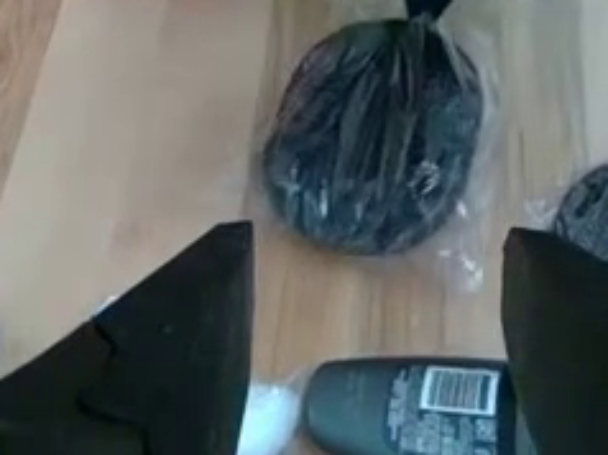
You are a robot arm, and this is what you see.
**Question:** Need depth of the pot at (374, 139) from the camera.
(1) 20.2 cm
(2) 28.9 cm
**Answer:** 2

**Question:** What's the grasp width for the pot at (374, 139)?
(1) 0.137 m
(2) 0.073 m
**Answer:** 2

